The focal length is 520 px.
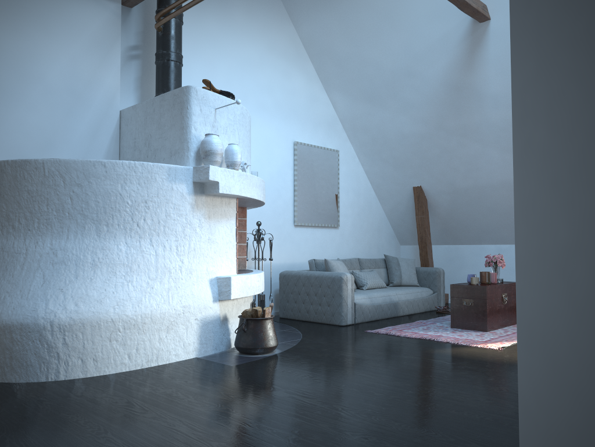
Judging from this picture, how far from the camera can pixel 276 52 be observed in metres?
7.13

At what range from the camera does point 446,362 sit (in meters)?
4.05

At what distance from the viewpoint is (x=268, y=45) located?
7025 mm

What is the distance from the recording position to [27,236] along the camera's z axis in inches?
155

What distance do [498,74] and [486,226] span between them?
98.1 inches

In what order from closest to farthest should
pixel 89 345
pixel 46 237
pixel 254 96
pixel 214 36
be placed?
pixel 89 345 → pixel 46 237 → pixel 214 36 → pixel 254 96

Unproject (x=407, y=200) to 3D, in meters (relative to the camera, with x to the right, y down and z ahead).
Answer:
(1.79, -0.37, 8.37)

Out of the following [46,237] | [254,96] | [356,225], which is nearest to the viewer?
[46,237]

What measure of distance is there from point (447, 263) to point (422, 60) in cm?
344

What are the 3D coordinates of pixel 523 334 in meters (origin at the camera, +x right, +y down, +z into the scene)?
(0.39, 0.19, 0.88)

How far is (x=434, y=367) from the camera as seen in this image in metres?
3.88

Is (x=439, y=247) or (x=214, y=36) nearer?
(x=214, y=36)

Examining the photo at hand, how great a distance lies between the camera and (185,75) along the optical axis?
19.8 feet

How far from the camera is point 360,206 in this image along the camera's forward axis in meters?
8.36

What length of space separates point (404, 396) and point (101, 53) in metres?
4.27

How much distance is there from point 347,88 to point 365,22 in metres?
1.07

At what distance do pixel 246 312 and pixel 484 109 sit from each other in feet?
13.8

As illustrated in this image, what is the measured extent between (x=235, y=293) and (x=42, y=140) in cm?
225

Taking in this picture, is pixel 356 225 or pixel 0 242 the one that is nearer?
pixel 0 242

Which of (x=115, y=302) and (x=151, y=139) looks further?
(x=151, y=139)

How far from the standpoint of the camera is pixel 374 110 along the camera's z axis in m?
7.58

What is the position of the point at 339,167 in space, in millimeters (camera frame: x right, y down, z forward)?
(641, -856, 7951)

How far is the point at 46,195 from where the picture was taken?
13.0ft
